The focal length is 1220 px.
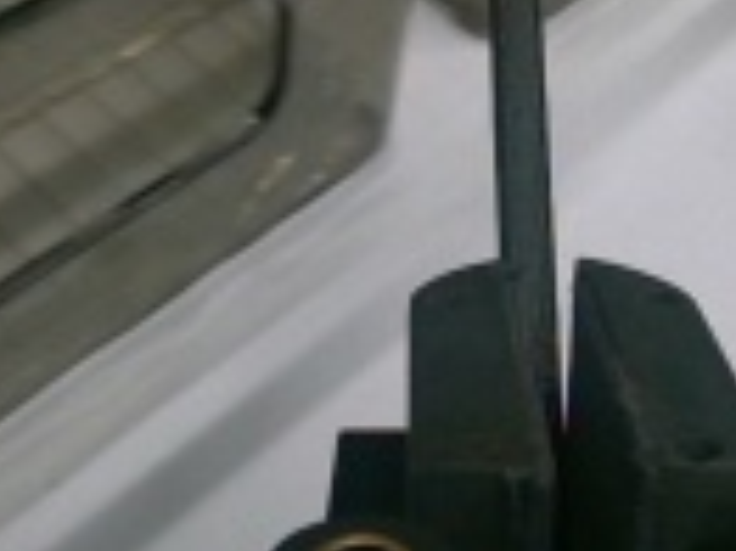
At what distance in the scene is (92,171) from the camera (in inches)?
8.65

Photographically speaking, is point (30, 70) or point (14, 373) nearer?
point (30, 70)

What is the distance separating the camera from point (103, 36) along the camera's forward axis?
0.15m

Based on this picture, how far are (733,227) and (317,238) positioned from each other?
0.08 meters

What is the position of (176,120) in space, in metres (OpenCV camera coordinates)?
(-0.028, -0.023, 0.183)

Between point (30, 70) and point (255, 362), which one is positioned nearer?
point (30, 70)

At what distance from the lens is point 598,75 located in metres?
0.25

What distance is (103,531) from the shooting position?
18.6cm

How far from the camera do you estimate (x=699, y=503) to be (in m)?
0.07

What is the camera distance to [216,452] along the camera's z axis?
19.5 centimetres

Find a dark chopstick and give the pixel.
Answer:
[514, 36]

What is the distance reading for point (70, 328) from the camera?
0.19 metres

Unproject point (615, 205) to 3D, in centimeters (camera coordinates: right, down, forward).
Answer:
(4.7, -1.3, 23.0)

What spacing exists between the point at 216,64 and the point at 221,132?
0.45 inches

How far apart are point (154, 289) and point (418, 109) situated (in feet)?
0.22

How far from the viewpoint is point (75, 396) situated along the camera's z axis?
198 mm

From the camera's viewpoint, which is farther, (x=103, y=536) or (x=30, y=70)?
(x=103, y=536)

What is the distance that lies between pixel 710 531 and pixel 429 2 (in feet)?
0.64
